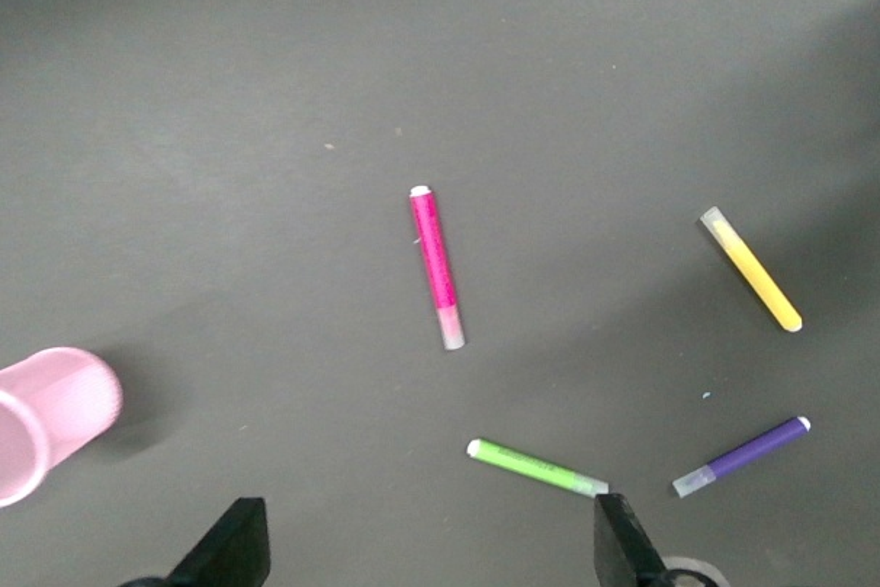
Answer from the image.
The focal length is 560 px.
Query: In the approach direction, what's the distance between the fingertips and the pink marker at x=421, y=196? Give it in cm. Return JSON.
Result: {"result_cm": 28.9}
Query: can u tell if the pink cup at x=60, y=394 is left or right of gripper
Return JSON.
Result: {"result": "left"}
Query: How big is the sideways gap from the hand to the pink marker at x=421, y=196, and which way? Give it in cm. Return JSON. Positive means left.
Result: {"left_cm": 2.7}
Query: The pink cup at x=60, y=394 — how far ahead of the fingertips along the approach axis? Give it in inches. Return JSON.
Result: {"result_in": 9.4}
